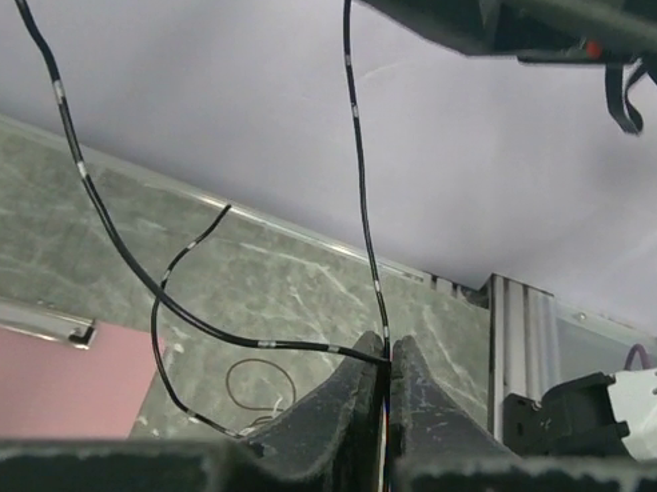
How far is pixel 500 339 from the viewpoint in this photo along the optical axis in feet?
2.220

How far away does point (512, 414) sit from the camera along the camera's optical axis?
591 mm

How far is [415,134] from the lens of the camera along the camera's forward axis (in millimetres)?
648

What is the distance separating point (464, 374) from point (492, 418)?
0.057 m

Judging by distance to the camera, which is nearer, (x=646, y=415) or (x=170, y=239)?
(x=646, y=415)

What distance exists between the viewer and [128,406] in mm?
502

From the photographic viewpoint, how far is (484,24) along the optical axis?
194 millimetres

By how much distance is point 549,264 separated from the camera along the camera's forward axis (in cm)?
72.6

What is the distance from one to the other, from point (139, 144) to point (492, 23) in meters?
0.612

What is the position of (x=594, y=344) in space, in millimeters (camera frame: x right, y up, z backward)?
(353, -130, -716)

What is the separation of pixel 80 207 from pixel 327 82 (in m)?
0.289

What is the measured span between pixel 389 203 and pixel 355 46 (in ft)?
0.649

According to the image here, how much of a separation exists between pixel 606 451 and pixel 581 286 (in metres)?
0.358

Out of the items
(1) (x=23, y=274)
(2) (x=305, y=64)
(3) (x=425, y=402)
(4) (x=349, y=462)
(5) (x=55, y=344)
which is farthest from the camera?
(2) (x=305, y=64)

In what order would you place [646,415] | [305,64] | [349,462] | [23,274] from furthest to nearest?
[305,64], [23,274], [646,415], [349,462]

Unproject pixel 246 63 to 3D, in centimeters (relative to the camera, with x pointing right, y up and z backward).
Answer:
(-8.3, 19.3, -64.0)

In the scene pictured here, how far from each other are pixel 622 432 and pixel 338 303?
32.7 centimetres

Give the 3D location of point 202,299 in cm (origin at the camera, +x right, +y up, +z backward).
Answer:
(-12.3, -5.4, -60.2)

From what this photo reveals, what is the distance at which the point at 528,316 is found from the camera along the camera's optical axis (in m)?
0.718

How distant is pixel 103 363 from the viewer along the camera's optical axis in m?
0.523

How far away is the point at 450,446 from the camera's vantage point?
0.075 meters

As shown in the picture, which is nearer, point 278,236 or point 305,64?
point 305,64

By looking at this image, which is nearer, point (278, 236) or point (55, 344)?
point (55, 344)
